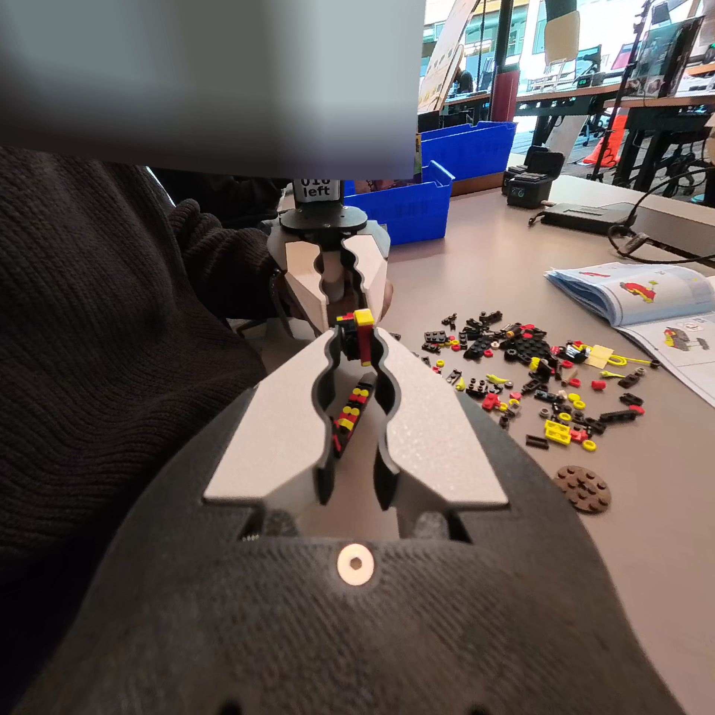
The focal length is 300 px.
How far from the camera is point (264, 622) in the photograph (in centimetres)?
4.4

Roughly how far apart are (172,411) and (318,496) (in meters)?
0.183

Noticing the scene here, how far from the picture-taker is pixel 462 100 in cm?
331.3

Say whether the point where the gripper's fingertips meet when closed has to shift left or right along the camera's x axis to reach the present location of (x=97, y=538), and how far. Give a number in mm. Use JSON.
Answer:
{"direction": "left", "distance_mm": 148}

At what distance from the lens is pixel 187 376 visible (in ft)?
0.834

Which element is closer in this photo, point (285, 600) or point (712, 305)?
point (285, 600)

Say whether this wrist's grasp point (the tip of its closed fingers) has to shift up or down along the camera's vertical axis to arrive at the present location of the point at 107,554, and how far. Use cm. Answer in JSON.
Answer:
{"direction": "down", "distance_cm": 5.0}

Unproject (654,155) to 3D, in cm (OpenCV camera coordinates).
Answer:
(180.5, -122.6, 182.4)

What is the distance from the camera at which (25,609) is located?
150mm

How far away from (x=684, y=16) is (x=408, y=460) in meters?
2.593

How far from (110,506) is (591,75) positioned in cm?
293.2

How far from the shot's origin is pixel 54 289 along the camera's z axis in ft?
0.550

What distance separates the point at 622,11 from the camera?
3532 mm

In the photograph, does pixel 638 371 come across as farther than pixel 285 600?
Yes

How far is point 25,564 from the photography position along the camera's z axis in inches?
5.48

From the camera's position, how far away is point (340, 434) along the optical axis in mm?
253

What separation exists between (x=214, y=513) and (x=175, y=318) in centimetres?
27.8

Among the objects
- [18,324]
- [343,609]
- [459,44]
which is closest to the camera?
[343,609]

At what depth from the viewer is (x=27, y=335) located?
0.154 metres

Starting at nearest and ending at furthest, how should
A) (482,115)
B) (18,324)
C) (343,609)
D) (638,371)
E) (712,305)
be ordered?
(343,609) < (18,324) < (638,371) < (712,305) < (482,115)

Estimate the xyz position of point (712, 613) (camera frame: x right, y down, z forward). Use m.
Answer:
(0.181, 0.130, 0.153)

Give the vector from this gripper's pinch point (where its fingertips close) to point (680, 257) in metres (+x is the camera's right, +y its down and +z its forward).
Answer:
(0.439, -0.122, 0.255)

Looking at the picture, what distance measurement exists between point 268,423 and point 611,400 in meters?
0.298

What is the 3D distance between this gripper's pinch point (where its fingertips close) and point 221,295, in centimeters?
30.1

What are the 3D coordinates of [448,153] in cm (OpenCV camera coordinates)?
(22.7, -51.2, 75.2)

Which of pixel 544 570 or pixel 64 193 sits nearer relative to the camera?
pixel 544 570

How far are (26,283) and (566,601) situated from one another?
24.5 centimetres
